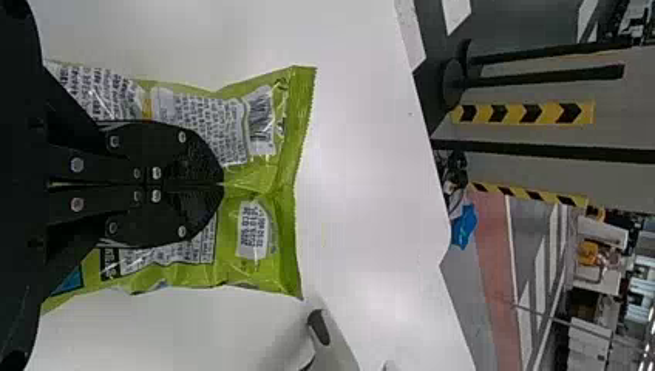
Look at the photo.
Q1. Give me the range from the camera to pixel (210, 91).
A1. That's 10.0 inches.

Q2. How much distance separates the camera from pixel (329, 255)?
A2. Approximately 16.3 inches.

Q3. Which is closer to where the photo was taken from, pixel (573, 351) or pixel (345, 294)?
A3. Pixel (345, 294) is closest.

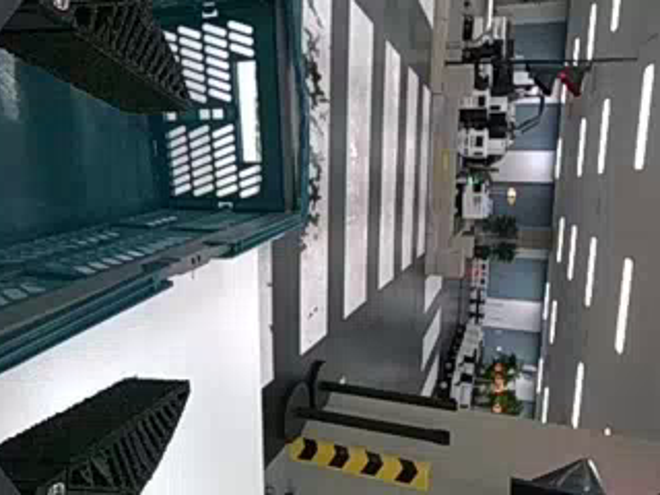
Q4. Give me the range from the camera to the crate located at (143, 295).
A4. That's 9.4 inches.

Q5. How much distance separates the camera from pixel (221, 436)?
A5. Approximately 23.3 inches.

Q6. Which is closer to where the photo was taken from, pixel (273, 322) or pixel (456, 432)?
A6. Pixel (273, 322) is closest.

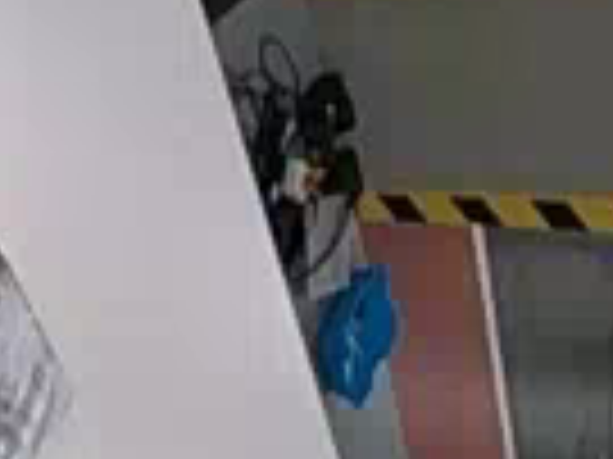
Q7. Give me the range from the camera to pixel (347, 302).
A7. That's 95.4 inches.

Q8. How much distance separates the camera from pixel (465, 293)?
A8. Approximately 139.0 inches.

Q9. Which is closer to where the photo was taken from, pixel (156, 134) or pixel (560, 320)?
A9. Pixel (156, 134) is closest.

